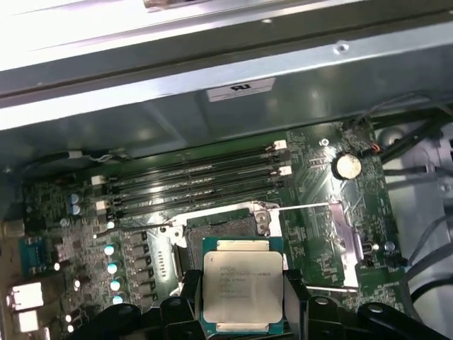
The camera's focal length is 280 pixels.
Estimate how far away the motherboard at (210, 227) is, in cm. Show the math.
Actual size ≈ 30.6 cm
Opposite edges: (21, 241), (392, 214)
Size in the image = √((392 - 21)² + (241 - 214)²) = 372 px
Depth = focal length × actual size / size in the image = 280 × 30.6 / 372 = 23.0 cm
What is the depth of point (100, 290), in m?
0.231
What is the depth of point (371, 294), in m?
0.227
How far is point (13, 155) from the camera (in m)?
0.165
